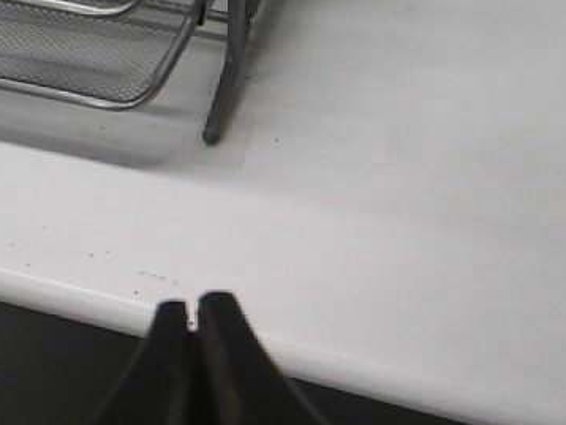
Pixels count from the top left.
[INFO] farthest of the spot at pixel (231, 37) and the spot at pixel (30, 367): The spot at pixel (30, 367).
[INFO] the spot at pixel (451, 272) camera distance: 39.7cm.
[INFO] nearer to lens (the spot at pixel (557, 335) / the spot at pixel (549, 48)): The spot at pixel (557, 335).
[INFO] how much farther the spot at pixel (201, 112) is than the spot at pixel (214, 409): 36.6cm.
